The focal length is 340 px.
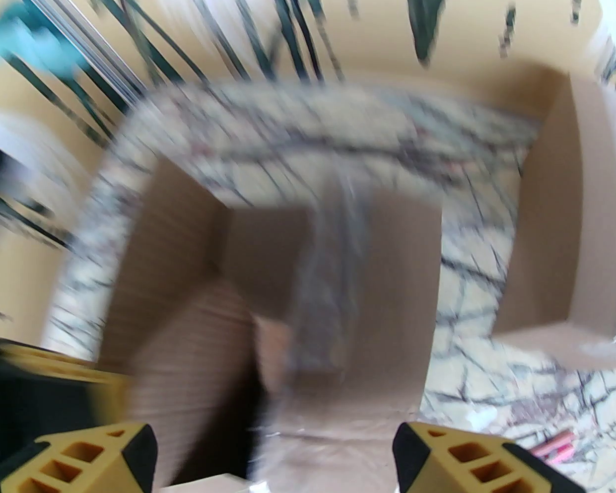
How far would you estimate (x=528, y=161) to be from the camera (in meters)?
0.316

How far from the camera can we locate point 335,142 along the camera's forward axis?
0.393m

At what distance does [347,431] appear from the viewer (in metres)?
0.143

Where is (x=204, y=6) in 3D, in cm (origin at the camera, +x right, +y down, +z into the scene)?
(-12.9, -32.5, 34.0)

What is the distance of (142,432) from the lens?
0.079 metres

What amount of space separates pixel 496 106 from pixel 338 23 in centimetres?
24.1

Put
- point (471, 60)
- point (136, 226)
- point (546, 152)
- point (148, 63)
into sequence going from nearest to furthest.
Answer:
point (136, 226), point (546, 152), point (471, 60), point (148, 63)

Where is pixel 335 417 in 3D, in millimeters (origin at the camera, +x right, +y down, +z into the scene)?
(15, 83, 147)

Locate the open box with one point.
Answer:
(289, 302)

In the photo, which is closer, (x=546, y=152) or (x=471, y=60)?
(x=546, y=152)

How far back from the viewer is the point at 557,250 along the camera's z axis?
7.43 inches

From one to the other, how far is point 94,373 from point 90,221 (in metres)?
0.419

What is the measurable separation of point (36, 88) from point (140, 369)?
0.501m

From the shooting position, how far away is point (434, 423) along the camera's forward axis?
280mm

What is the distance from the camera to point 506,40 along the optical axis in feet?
0.899

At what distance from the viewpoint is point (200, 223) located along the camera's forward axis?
0.597 ft

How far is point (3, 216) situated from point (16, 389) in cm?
46.6
